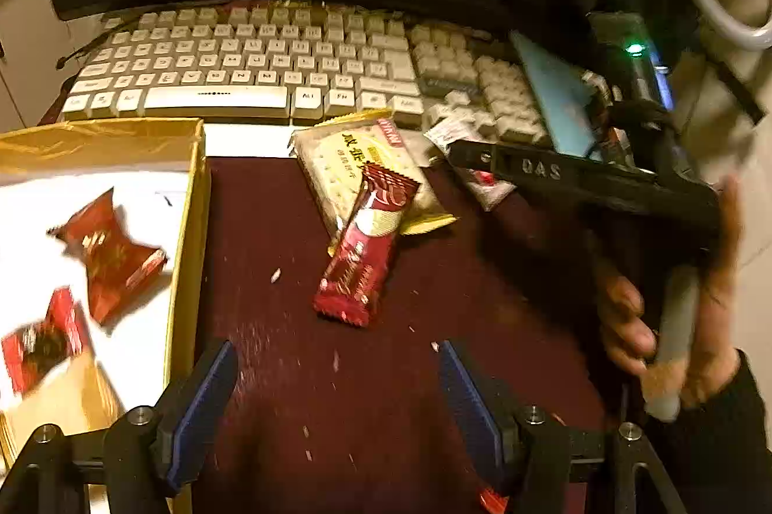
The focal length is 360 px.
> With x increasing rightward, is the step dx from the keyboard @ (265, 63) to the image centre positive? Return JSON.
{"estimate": "yes"}
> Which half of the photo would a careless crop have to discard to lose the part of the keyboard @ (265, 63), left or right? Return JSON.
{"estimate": "left"}
